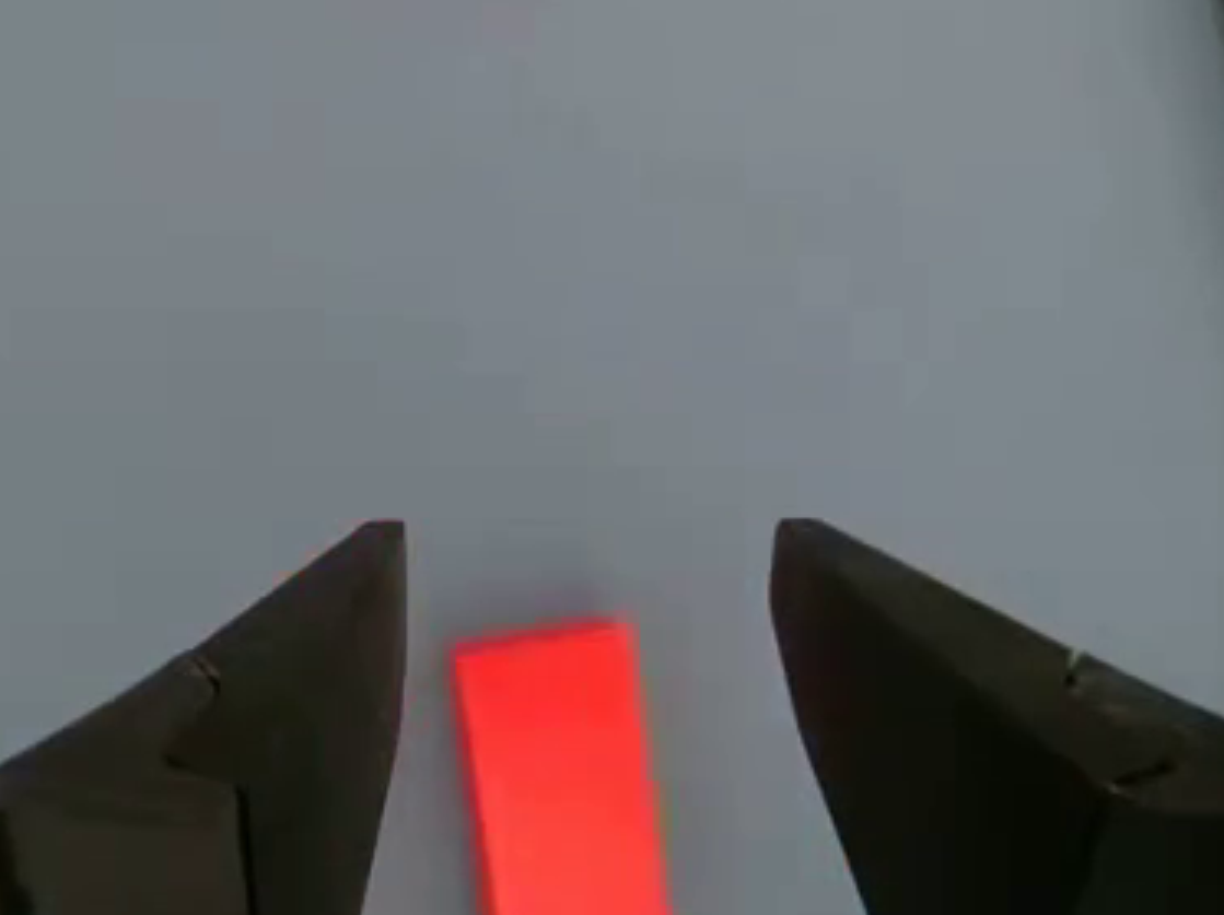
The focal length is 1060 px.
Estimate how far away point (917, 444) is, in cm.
20.3
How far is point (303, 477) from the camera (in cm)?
18.1
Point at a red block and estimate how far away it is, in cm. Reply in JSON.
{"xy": [543, 683], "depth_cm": 17.1}
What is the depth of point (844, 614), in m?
0.087
